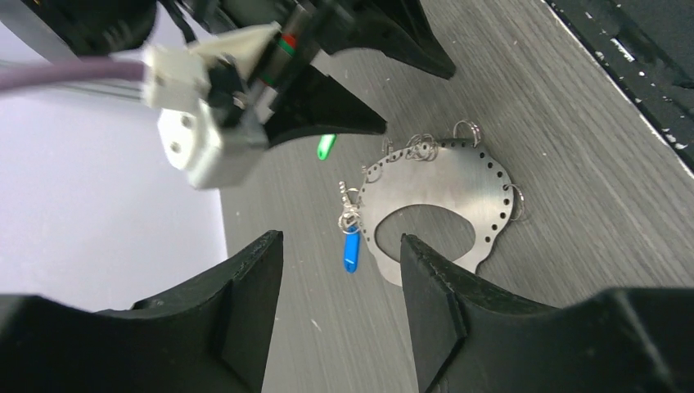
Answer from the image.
> How far are the gripper fingertips from the blue-tagged key seen at (353,239)? Tell me briefly.
Looks like 0.220 meters.
